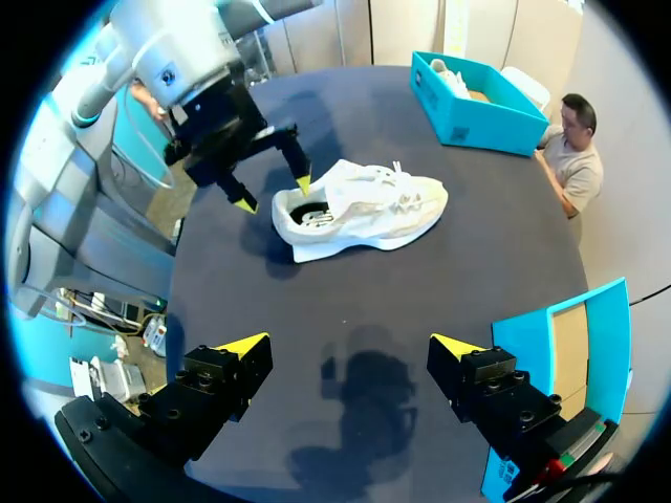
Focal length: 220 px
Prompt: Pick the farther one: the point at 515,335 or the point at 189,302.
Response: The point at 189,302.

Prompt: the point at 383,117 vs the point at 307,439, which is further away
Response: The point at 383,117.

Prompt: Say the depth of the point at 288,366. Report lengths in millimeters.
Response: 310 mm.

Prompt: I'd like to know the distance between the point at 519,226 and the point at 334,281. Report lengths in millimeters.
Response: 390 mm.

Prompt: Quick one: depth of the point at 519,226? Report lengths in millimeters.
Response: 358 mm.

